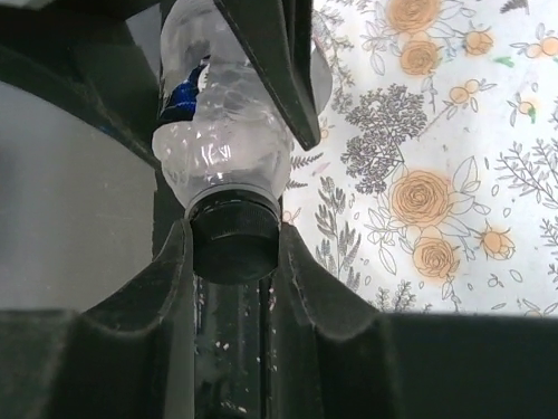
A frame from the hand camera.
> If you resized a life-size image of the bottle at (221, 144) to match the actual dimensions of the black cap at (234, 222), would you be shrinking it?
yes
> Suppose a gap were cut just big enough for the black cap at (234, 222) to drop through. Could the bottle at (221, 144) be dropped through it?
no
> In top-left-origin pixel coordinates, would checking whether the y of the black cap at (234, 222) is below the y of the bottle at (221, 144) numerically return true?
no
